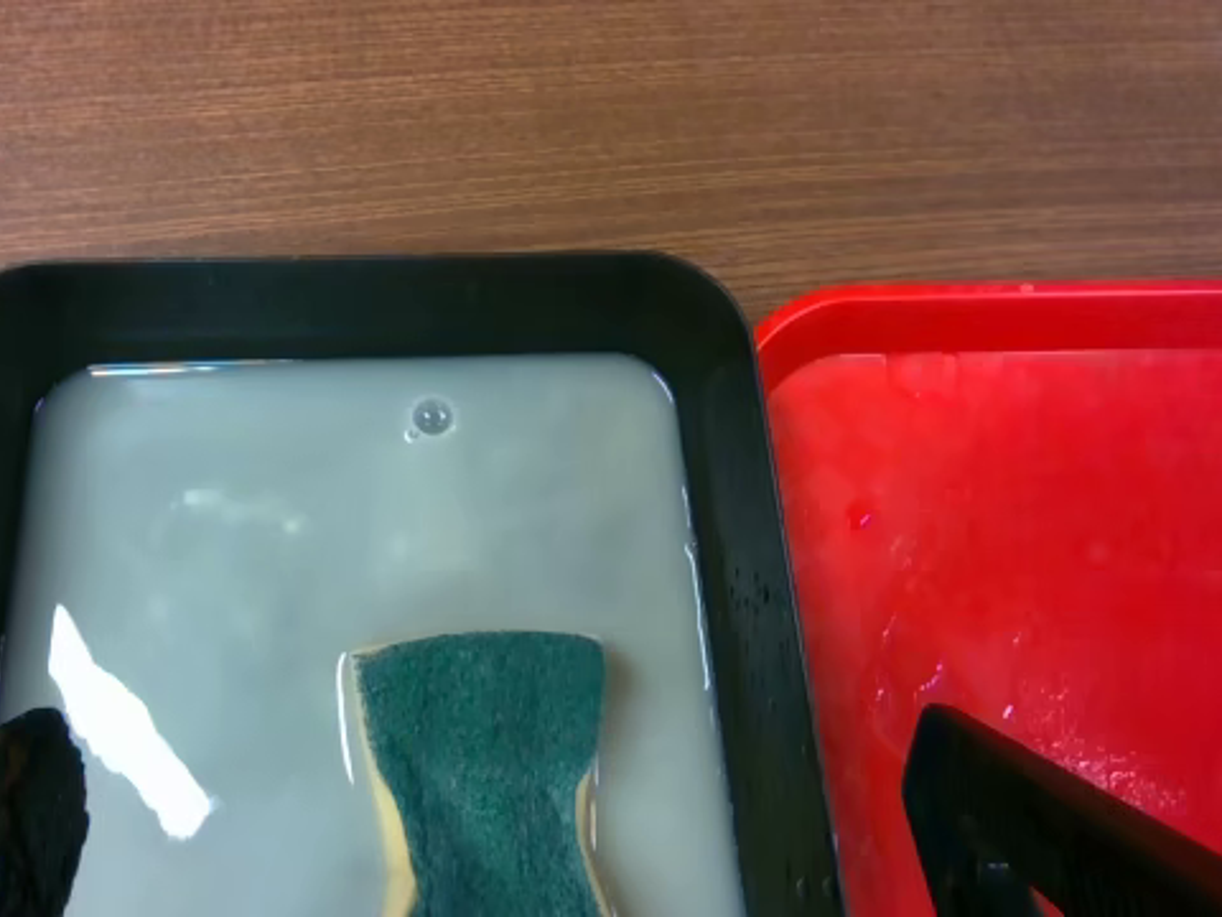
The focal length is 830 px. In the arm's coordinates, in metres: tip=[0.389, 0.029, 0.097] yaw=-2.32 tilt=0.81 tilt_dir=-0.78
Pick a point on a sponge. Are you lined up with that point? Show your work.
Sponge: pixel (479, 701)
Spot straight below the gripper: (478, 758)
Offset right in the image ≈ 0.000 m
Offset up in the image ≈ 0.012 m
Image right, in the arm's axes = (cos(yaw), sin(yaw)) = (cos(-2.32), sin(-2.32)) = (-0.681, -0.732)
Image up, in the arm's axes = (-sin(yaw), cos(yaw)) = (0.732, -0.681)
Move = offset right · image right + offset up · image up = 0.000 · (-0.681, -0.732) + 0.012 · (0.732, -0.681) = (0.009, -0.008) m
Target = tip + move = (0.389, 0.029) + (0.009, -0.008) = (0.398, 0.021) m
Length of the move = √(0.009² + (-0.008)²) = 0.012 m
Lined up (within 0.02 m)? 0.012 < 0.02, so yes
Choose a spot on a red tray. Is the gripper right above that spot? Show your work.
Red tray: pixel (1039, 434)
Spot straight below the gripper: (478, 758)
Offset right in the image ≈ 0.155 m
Offset up in the image ≈ 0.086 m
Image right, in the arm's axes = (cos(yaw), sin(yaw)) = (cos(-2.32), sin(-2.32)) = (-0.681, -0.732)
Image up, in the arm's axes = (-sin(yaw), cos(yaw)) = (0.732, -0.681)
Move = offset right · image right + offset up · image up = 0.155 · (-0.681, -0.732) + 0.086 · (0.732, -0.681) = (-0.043, -0.172) m
Target = tip + move = (0.389, 0.029) + (-0.043, -0.172) = (0.346, -0.143) m
Length of the move = √((-0.043)² + (-0.172)²) = 0.177 m
Lined up (within 0.02 m)? 0.177 ≥ 0.02, so no
